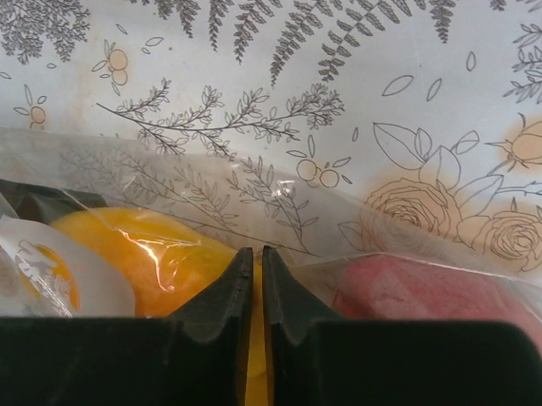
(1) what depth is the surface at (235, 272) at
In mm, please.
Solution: 112 millimetres
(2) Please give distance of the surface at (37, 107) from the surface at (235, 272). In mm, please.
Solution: 161 millimetres
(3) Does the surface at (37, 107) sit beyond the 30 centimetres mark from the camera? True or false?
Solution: False
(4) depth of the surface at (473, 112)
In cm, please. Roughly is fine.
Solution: 14 centimetres
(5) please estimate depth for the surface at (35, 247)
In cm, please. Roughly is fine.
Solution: 13 centimetres
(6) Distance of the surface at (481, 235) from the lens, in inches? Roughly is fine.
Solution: 6 inches
